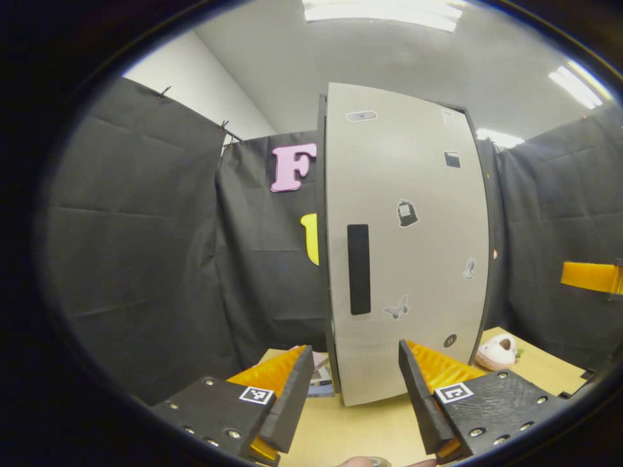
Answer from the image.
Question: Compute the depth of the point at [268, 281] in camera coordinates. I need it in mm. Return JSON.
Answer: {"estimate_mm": 860}

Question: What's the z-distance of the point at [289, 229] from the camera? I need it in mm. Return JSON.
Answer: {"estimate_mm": 874}

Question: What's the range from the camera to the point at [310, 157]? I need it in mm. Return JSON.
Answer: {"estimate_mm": 905}

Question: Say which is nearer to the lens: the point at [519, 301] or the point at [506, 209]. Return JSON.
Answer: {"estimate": "point at [519, 301]"}

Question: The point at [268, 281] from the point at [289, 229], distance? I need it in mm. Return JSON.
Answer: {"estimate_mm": 264}

